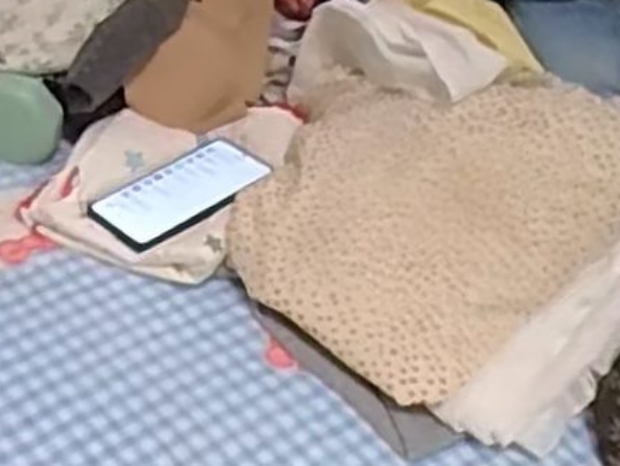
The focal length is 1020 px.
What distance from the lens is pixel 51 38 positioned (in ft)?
2.938

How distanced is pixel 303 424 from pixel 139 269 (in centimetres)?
18.5

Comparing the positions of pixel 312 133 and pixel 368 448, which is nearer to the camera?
pixel 368 448

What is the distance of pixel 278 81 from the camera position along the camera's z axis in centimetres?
103.9

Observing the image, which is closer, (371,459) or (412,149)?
(371,459)

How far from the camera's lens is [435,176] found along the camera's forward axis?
813 millimetres

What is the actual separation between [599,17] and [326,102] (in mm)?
255

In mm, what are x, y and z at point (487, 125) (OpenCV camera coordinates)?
(142, -87, 833)

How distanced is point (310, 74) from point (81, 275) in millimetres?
299

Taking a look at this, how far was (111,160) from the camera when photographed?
881 mm

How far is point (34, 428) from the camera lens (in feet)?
2.286

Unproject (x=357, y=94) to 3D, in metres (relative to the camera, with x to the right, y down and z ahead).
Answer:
(0.042, -0.125, 0.921)

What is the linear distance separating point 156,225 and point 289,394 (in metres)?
0.188

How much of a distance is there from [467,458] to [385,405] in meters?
0.068

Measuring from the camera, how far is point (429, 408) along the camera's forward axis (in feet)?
2.479

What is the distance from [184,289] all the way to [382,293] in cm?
16.2

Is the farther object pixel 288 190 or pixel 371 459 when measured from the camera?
pixel 288 190

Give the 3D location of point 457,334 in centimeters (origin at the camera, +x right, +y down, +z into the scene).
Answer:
(10.6, 7.4, 75.4)

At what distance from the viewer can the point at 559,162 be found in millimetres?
802

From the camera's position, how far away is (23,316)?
76.7 centimetres

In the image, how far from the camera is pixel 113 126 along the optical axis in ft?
2.975
